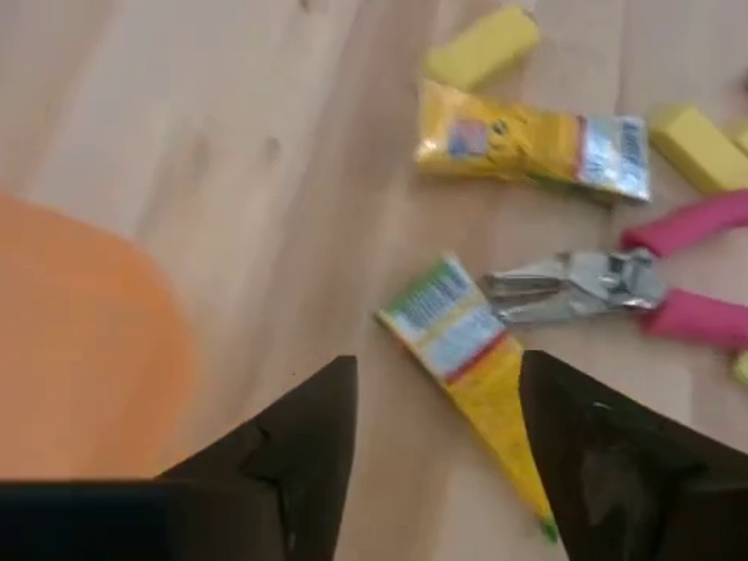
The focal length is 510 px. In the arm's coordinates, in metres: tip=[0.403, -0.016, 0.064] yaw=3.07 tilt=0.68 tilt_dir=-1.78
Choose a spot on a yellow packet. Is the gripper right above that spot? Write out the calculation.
Yellow packet: at (469, 363)
Going straight down, the gripper lands at: (405, 406)
Error right in the picture ~ 0.018 m
Error up in the picture ~ 0.011 m
Picture right, in the arm's axes = (cos(yaw), sin(yaw)) = (cos(3.07), sin(3.07)) = (-0.997, 0.072)
Picture up, in the arm's axes = (-sin(yaw), cos(yaw)) = (-0.072, -0.997)
Move = error right * picture right + error up * picture up = 0.018 * (-0.997, 0.072) + 0.011 * (-0.072, -0.997) = (-0.019, -0.010) m
Goal = tip + move = (0.403, -0.016) + (-0.019, -0.010) = (0.384, -0.026) m
Length of the move = sqrt((-0.019)**2 + (-0.010)**2) = 0.021 m
Lined up (within 0.02 m)? 0.021 >= 0.02, so no
